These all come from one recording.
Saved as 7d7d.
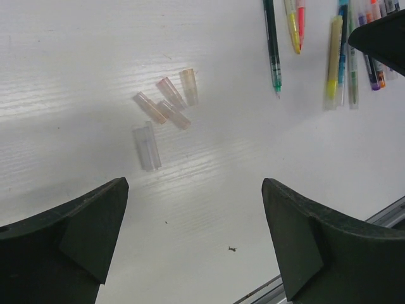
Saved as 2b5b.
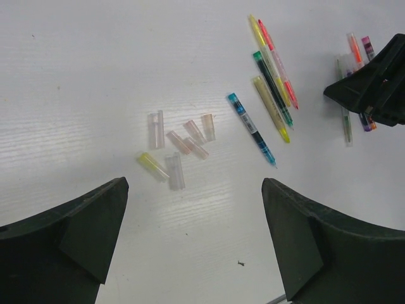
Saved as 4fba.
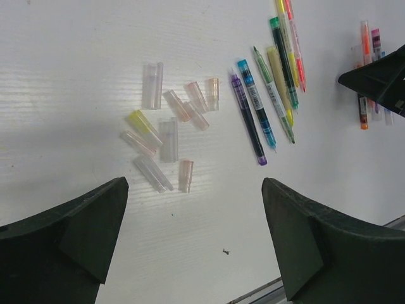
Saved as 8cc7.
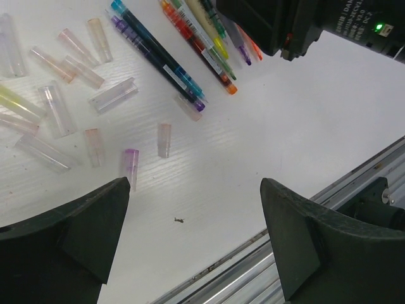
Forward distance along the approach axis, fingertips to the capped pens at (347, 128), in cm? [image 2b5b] 21.3 centimeters in the pointing direction.
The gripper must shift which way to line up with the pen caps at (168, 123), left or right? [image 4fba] That's left.
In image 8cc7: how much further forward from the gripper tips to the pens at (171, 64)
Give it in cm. Approx. 13.3 centimeters.
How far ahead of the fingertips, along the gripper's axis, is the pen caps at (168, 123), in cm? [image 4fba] Roughly 9.3 centimeters ahead of the tips.
